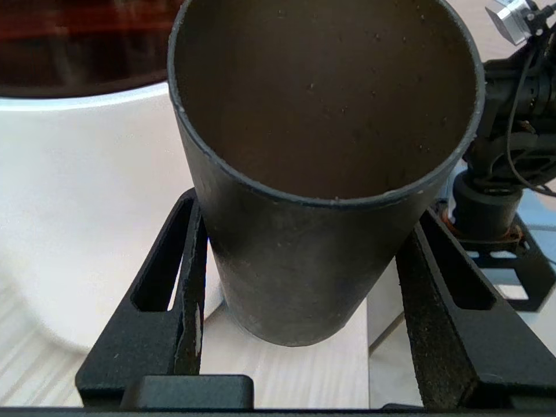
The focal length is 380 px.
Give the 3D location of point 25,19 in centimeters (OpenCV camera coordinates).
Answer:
(-12.2, -9.1, 17.8)

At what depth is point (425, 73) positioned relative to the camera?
0.120 m

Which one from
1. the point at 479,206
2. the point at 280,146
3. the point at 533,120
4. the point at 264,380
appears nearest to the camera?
the point at 280,146

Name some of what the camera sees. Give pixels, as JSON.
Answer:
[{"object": "cup", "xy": [297, 255]}]

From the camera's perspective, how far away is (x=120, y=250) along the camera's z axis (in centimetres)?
25.0

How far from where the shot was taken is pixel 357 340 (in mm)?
368

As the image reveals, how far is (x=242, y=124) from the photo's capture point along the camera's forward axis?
0.156 metres

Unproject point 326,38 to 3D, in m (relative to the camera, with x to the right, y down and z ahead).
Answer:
(0.018, -0.062, 0.139)

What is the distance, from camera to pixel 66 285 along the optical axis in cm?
26.8

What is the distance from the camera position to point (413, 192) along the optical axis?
85mm

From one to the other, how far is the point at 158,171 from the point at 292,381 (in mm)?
220

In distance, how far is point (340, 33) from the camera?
0.136m

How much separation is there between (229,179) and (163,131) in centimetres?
15.0

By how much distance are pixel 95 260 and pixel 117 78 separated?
0.402ft

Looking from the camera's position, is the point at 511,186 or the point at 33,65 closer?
the point at 33,65

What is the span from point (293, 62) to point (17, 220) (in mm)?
201

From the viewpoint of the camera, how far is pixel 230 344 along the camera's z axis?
0.355 meters

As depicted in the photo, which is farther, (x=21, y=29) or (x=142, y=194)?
(x=142, y=194)
